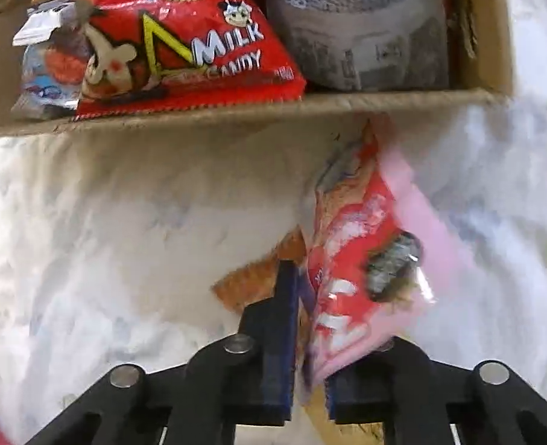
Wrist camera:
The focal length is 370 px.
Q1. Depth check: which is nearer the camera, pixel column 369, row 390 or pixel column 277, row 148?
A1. pixel column 369, row 390

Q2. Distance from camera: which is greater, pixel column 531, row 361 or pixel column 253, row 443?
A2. pixel column 253, row 443

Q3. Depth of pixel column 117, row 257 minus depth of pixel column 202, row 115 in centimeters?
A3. 11

